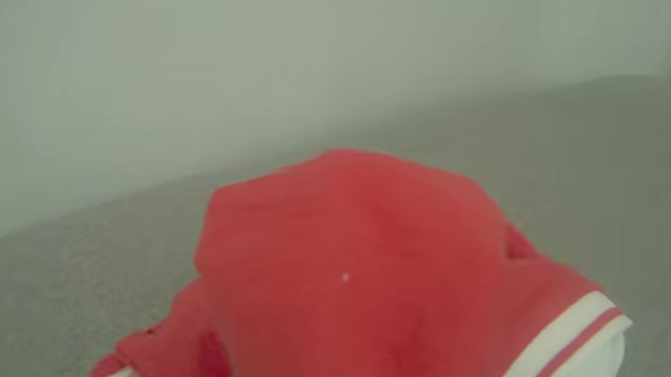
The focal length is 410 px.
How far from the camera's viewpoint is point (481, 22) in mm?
534

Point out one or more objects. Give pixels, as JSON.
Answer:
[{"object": "clothing", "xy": [360, 281]}]

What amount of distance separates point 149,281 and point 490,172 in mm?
274

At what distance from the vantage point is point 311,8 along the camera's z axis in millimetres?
417

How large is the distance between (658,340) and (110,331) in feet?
1.00

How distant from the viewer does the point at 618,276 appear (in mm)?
259

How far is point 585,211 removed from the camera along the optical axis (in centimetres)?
30.6

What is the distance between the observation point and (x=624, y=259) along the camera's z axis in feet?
0.89

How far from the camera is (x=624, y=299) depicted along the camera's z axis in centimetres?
24.6

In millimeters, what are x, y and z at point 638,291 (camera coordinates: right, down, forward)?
(185, 63, 250)

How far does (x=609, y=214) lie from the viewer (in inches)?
11.92

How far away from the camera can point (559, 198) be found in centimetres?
31.8

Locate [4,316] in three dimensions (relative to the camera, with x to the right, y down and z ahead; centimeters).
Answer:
(-20.3, 7.9, 24.2)
